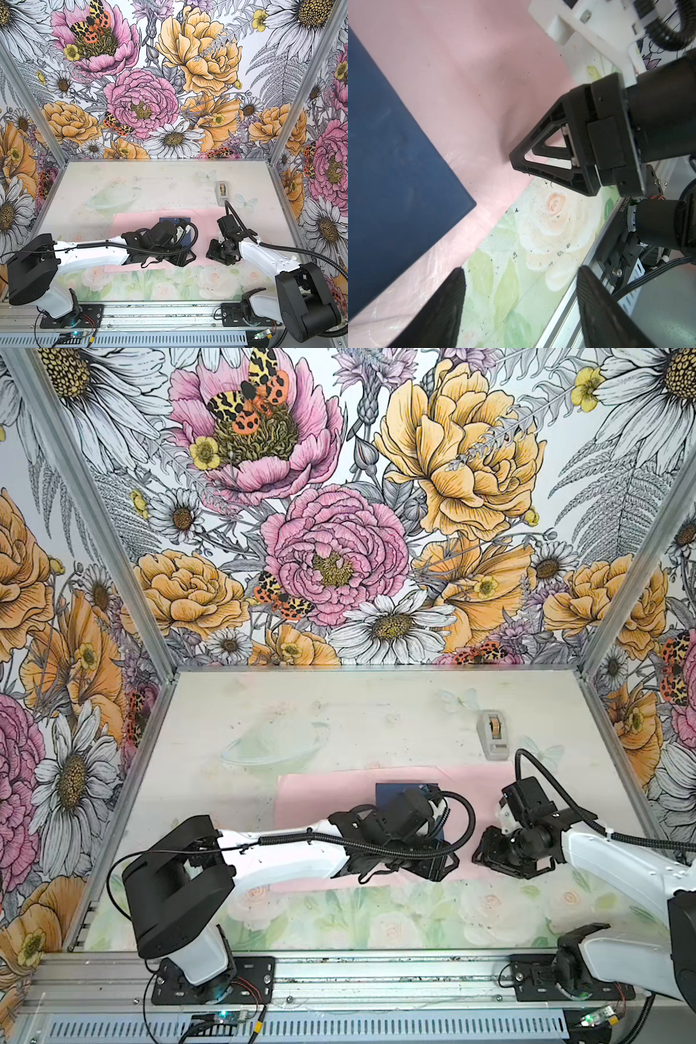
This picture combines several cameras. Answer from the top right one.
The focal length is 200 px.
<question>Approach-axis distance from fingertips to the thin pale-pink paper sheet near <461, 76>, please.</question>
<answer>136 millimeters</answer>
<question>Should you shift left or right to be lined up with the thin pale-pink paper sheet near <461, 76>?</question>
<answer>left</answer>
